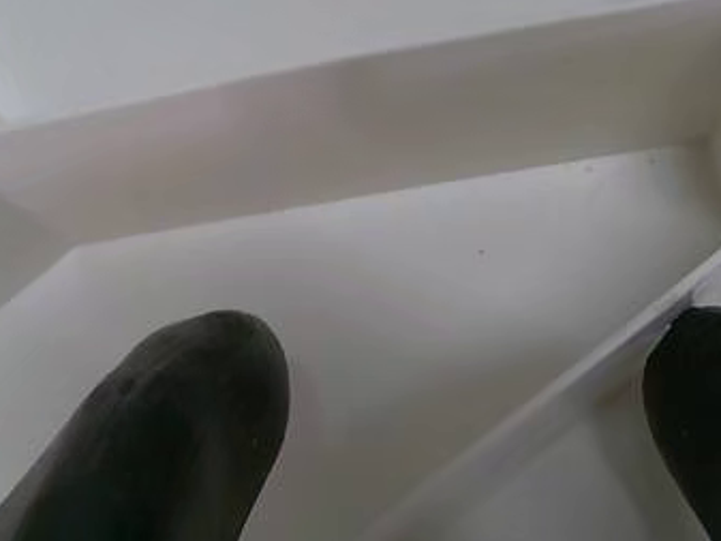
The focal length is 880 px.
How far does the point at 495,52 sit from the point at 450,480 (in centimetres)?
5.3

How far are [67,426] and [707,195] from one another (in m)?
0.088

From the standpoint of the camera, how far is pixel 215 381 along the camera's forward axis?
8.3 centimetres

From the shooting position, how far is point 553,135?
121 mm

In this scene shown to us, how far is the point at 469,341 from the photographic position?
109 millimetres

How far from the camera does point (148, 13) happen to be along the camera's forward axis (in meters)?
0.142

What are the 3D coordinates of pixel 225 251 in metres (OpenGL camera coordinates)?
(-0.020, 0.003, -0.131)

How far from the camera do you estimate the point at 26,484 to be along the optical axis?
0.067 meters

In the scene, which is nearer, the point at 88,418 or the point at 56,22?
the point at 88,418

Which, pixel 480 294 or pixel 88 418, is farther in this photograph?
pixel 480 294

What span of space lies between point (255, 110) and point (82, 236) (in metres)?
0.038

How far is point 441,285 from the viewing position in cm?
11.3

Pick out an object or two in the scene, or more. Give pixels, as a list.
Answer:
- thin rib (559,409)

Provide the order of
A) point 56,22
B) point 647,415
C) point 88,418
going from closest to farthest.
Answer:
point 88,418 < point 647,415 < point 56,22

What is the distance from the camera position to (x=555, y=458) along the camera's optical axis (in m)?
0.108

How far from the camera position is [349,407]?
109 mm

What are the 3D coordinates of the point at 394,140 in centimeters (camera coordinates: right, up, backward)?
(0.5, 1.8, -12.0)
